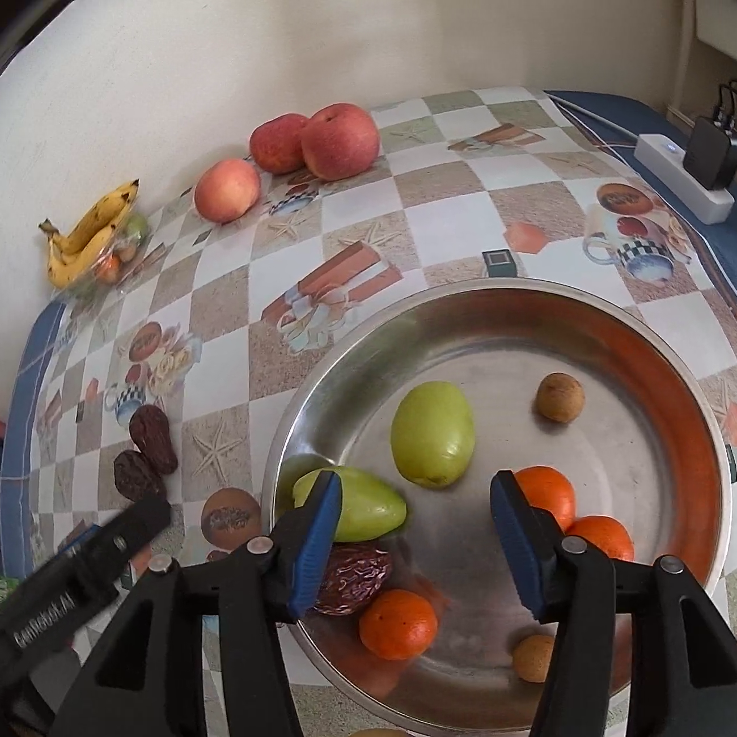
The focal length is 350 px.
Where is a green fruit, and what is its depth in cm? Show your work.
Location: (432, 433)
Edge pixels: (432, 381), (432, 487)
Size in the image = 487 - 381 = 106 px
Actual size ≈ 5.1 cm
Distance = focal length · actual size / size in the image = 350 · 5.1 / 106 = 16.8 cm
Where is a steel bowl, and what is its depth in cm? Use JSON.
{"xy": [643, 456], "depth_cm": 15.1}
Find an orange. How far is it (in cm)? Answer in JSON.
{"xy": [397, 628], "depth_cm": 12.1}
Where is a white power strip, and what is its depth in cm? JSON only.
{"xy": [656, 149], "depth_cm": 21.0}
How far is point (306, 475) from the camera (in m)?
0.152
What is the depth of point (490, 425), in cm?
17.6
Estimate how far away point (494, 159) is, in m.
0.246
